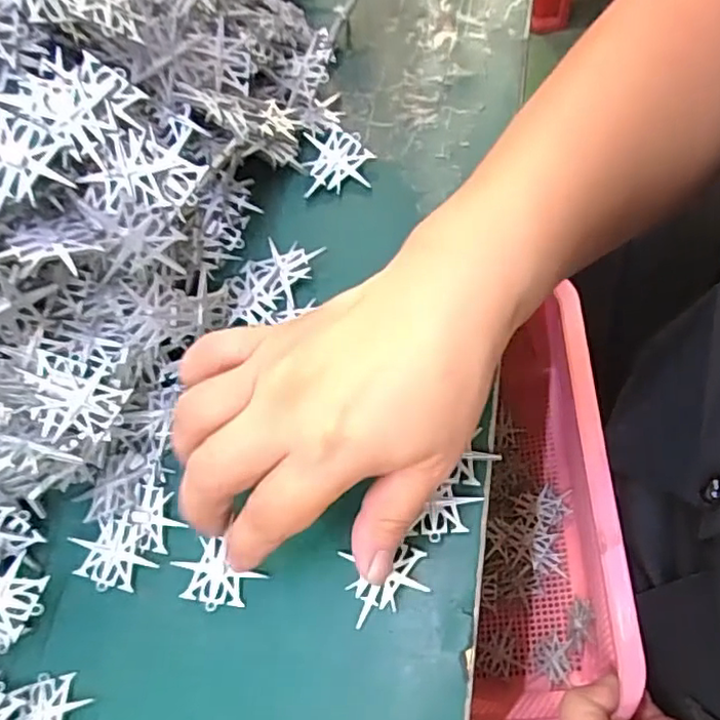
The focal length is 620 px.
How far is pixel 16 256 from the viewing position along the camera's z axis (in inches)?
10.37

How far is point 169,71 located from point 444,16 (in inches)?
6.14

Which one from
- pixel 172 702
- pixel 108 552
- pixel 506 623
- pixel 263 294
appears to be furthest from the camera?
pixel 506 623

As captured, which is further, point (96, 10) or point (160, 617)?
point (96, 10)

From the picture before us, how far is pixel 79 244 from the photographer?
0.270 m

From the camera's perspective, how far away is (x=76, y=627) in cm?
27.3

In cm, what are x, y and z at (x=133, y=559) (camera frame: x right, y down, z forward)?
(-9.8, 9.0, 27.6)

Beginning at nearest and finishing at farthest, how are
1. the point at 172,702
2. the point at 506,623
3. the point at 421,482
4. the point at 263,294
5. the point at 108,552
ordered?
the point at 421,482, the point at 172,702, the point at 108,552, the point at 263,294, the point at 506,623

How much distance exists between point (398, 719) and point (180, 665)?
0.096 meters

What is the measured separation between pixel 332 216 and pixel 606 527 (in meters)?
0.220

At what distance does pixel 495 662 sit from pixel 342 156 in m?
0.314

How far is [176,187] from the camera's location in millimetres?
274

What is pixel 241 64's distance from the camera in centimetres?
33.9

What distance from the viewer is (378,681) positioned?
233 millimetres

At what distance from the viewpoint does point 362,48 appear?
14.99 inches

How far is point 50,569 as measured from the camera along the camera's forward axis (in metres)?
0.287

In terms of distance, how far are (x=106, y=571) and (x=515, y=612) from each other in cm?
25.1

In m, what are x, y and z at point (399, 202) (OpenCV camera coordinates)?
(0.023, -0.076, 0.333)

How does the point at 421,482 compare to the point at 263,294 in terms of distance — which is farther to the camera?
the point at 263,294

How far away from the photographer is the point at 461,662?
0.758 ft

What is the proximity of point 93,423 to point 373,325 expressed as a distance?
0.130 meters

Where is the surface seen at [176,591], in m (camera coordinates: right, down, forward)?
(-0.078, 0.102, 0.267)
